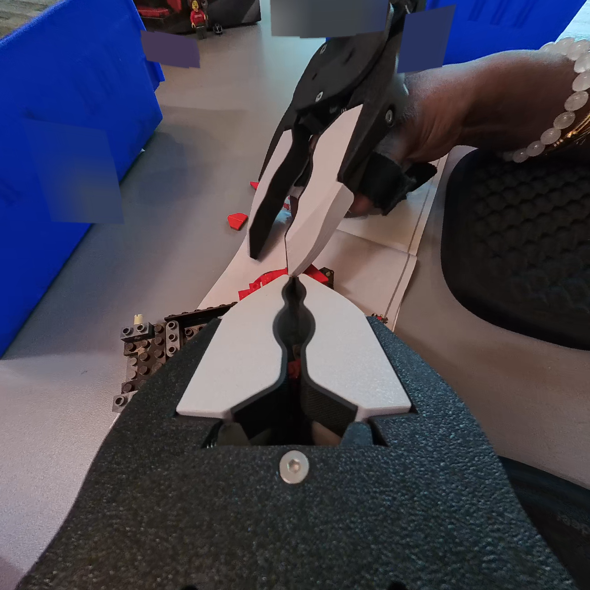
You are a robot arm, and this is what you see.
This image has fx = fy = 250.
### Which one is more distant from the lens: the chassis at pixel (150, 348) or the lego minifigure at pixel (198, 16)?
lego minifigure

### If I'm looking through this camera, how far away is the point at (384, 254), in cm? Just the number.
19.1

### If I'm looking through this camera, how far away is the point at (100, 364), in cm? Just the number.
15.6

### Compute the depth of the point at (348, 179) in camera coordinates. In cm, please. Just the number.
12.6

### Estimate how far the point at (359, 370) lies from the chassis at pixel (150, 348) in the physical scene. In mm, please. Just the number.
134

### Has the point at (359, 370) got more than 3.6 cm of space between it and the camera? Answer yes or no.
yes

